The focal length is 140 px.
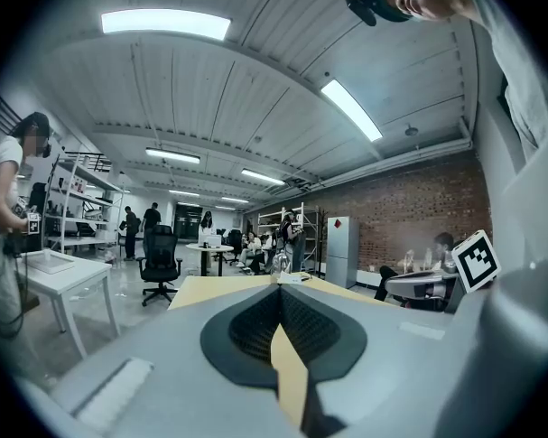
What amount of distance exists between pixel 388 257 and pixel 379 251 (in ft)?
0.74

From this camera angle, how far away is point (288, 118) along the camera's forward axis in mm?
1837

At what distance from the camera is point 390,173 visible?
222.1 centimetres

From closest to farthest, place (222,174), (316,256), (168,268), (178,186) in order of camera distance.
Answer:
(168,268) < (316,256) < (222,174) < (178,186)

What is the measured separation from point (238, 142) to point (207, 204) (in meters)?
3.39

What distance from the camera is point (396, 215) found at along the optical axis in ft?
6.88

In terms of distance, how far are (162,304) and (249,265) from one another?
2.30m

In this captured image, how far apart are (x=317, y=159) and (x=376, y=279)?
292.1cm

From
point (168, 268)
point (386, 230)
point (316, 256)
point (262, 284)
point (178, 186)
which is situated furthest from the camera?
point (178, 186)

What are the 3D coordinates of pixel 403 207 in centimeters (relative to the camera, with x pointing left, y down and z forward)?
(-244.6, -23.3, 199.6)

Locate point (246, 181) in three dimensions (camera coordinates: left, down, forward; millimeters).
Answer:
(936, -1282, 4581)

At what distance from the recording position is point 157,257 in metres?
1.65

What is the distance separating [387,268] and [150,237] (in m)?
3.21

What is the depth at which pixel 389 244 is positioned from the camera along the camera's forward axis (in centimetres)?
216.0

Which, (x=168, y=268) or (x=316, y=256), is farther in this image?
(x=316, y=256)

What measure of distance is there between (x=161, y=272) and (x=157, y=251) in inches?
13.80

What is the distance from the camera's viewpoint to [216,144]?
2438 millimetres

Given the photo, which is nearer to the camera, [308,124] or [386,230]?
[308,124]

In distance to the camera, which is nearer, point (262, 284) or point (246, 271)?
point (262, 284)

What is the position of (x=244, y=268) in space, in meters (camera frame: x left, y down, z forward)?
(0.791, 1.314, 3.440)

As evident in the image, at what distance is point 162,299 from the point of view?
1432 mm

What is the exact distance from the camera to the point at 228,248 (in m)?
2.58

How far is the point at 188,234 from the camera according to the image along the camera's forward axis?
479.3cm
